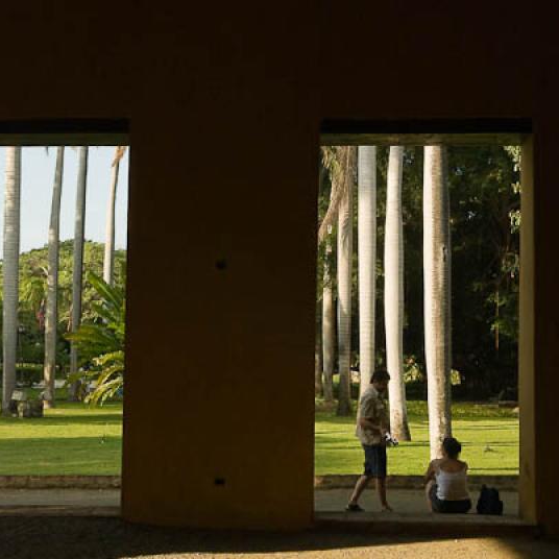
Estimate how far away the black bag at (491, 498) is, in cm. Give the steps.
Opposite edges: (488, 485), (488, 515)
Real size ≈ 22.6 cm
Apparent size = 515 − 485 = 30 px
Focal length ≈ 1060 px
Depth = focal length × real size ÷ apparent size = 1060 × 22.6 ÷ 30 = 798.5 cm
